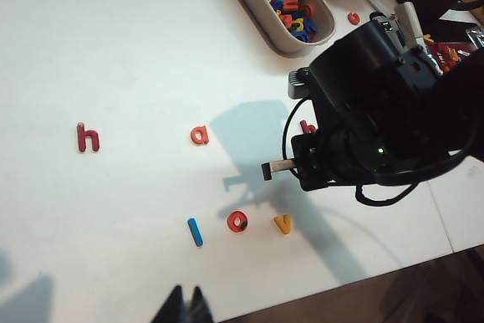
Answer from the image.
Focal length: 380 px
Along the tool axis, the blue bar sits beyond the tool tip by 265 mm.
